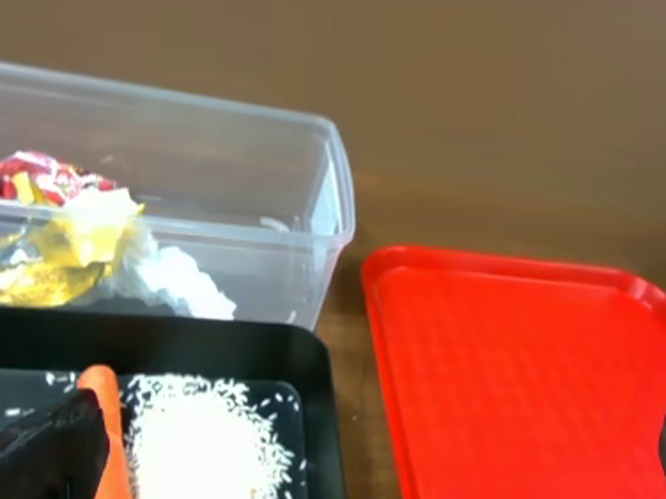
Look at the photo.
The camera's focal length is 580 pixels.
**Is the separation between the black tray at pixel (319, 409) and the tool tip below 10 cm?**
Nope

